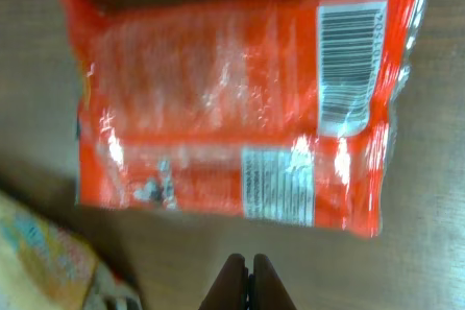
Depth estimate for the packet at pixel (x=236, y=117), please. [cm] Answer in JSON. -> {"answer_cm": 13.1}
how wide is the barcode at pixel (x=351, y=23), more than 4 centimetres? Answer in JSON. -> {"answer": false}
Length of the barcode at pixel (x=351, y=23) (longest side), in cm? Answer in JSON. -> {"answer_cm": 4.4}
